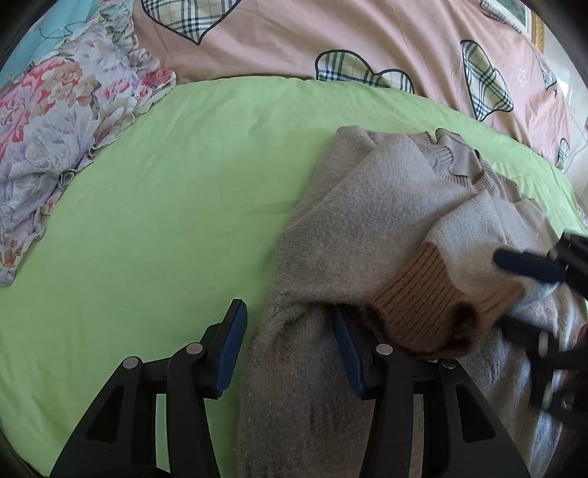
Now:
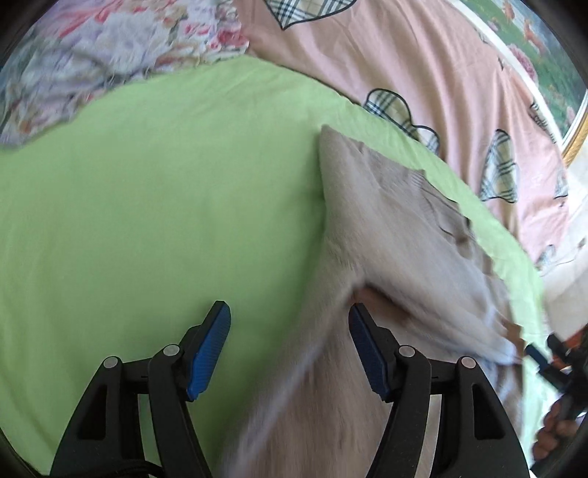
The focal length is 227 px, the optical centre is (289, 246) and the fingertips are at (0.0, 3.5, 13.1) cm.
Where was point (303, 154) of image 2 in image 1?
[264, 164]
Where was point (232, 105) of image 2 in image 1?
[177, 146]
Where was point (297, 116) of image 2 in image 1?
[246, 124]
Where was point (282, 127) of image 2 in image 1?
[232, 145]
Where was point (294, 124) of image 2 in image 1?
[245, 135]
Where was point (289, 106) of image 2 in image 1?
[234, 118]
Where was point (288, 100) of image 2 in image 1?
[232, 111]
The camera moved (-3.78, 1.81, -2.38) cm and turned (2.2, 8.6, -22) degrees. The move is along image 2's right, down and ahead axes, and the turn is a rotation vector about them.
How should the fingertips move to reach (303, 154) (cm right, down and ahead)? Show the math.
Match in image 1: (264, 164)
Lens distortion: small
With the camera's turn undone = (264, 164) rotated by (-2.2, -8.6, 22) degrees = (262, 162)
Parallax in x = 262 - 303 = -41 px
Pixels from centre = 262 - 289 = -27 px
Depth = (focal length * move right - pixels from centre * move ahead) / parallax = (227 * (-3.78) - (-27) * (-2.38)) / (-41) = (-858.06 - 64.26) / (-41) = -922.32 / (-41) = 22.5 cm
Right of the camera ≈ 1.5 cm
Down from the camera ≈ -9.8 cm
Offset = (right, down, depth) - fingertips = (1.5, -9.8, 22.5) - (0.0, 3.5, 13.1) = (1.5, -13.3, 9.4) cm
Would the fingertips close on that exact spot? no
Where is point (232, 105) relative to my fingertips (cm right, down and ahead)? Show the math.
Match in image 1: (177, 146)
Lens distortion: noticeable, but triangulation still works here
With the camera's turn undone = (177, 146) rotated by (-2.2, -8.6, 22) degrees = (183, 106)
Parallax in x = 183 - 232 = -49 px
Pixels from centre = 183 - 289 = -106 px
Depth = (focal length * move right - pixels from centre * move ahead) / parallax = (227 * (-3.78) - (-106) * (-2.38)) / (-49) = (-858.06 - 252.28) / (-49) = -1110.34 / (-49) = 22.7 cm
Right of the camera ≈ -6.9 cm
Down from the camera ≈ -16.9 cm
Offset = (right, down, depth) - fingertips = (-6.9, -16.9, 22.7) - (0.0, 3.5, 13.1) = (-6.9, -20.4, 9.6) cm
Would the fingertips close on that exact spot? no
